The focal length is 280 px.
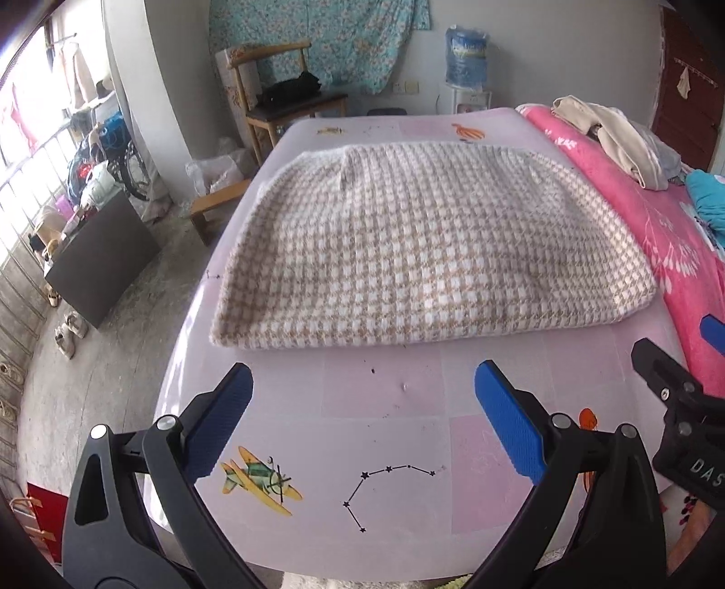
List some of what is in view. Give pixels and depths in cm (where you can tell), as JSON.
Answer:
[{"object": "dark box", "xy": [100, 262]}, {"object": "beige-and-white houndstooth garment", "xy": [421, 245], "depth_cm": 24.3}, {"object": "wooden chair", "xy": [281, 104], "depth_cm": 100.6}, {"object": "pale pink mat", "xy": [407, 430], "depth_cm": 19.2}, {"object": "water bottle", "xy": [467, 54]}]

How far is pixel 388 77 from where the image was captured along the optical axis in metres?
1.350

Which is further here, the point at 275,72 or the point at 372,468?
the point at 275,72

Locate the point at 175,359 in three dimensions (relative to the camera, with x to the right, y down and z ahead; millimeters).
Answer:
(-204, 77, 243)

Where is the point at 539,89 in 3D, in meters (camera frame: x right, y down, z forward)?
(1.289, -1.457, 1.332)

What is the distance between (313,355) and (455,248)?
0.510ft

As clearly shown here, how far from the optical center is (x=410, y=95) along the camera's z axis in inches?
59.73

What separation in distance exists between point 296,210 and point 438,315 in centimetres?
19.4

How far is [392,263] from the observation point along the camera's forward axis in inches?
9.80

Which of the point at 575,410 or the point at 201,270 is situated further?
the point at 201,270

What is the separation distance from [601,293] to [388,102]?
1818mm

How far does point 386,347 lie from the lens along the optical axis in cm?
23.6

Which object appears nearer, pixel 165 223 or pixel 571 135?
pixel 571 135

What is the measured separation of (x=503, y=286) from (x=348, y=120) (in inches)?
21.91

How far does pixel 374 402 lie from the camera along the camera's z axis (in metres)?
0.209

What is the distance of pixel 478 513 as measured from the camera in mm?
143

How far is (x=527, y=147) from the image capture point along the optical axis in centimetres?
42.4

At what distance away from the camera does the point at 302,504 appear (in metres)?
0.162
